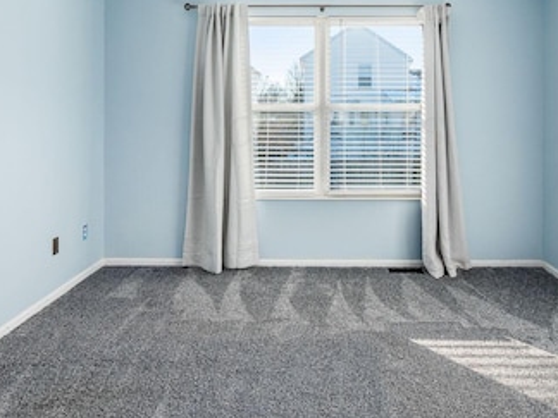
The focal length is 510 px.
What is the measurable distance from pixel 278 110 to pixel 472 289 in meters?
1.99

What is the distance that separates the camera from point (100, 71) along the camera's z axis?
4084 millimetres

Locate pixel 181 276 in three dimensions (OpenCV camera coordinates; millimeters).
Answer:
(-706, 475, 4066)

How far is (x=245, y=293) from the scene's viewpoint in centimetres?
369

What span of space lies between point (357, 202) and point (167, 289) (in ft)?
5.07

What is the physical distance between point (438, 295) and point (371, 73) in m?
1.76

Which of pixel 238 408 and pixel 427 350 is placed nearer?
pixel 238 408

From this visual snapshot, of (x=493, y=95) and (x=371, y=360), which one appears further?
(x=493, y=95)

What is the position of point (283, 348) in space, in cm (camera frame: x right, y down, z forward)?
(4, 72, 286)

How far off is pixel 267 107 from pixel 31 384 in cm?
240

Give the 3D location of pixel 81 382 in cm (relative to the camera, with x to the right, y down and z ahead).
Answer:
(-88, 77, 259)

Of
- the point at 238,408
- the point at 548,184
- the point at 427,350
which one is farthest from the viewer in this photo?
the point at 548,184

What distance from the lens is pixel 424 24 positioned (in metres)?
3.73

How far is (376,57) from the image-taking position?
12.9 ft

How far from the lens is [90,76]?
3.95 metres

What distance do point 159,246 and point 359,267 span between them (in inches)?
63.3

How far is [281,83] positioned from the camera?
405 cm

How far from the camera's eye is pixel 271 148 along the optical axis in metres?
4.15

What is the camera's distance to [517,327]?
9.71ft

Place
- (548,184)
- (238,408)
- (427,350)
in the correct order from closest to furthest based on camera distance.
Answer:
(238,408) → (427,350) → (548,184)

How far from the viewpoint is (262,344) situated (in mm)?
2911

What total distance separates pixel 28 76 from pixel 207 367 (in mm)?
2019
